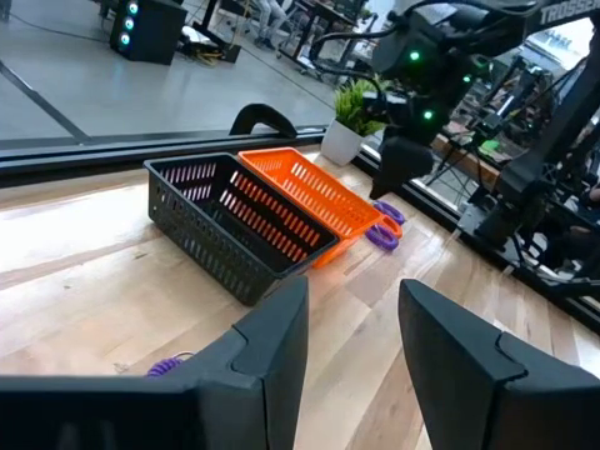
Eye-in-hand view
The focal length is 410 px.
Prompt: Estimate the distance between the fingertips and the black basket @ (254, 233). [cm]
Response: 33 centimetres

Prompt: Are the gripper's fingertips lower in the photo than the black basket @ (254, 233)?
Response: yes

